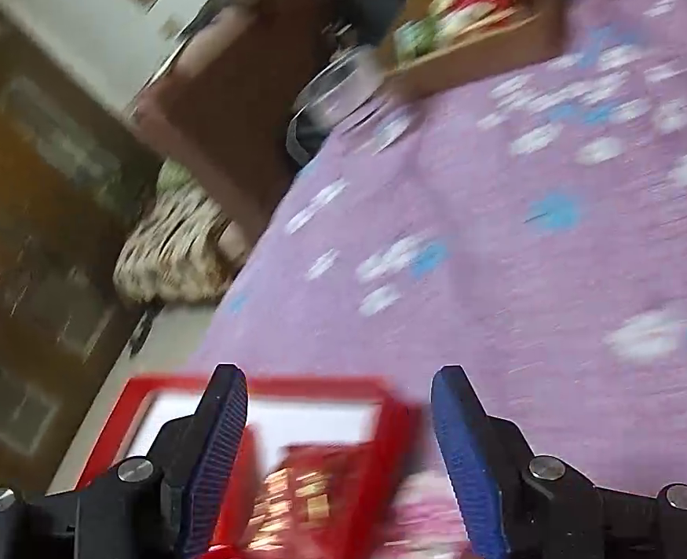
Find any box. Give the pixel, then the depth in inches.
(369, 505), 7.5 in
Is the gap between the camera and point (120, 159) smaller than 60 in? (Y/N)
N.
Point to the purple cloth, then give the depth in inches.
(636, 222), 7.9 in
